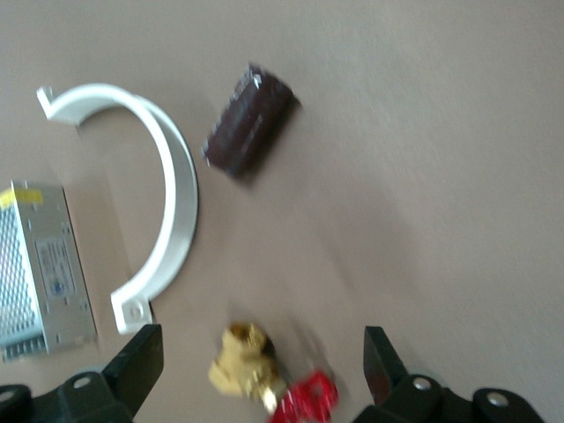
If I drag the curved white plastic strip straight toward the dark brown electrolytic capacitor, which way does it move in the image, left or right?
Right

If the camera were pointing due south, would the curved white plastic strip be east or west of the dark brown electrolytic capacitor?
East

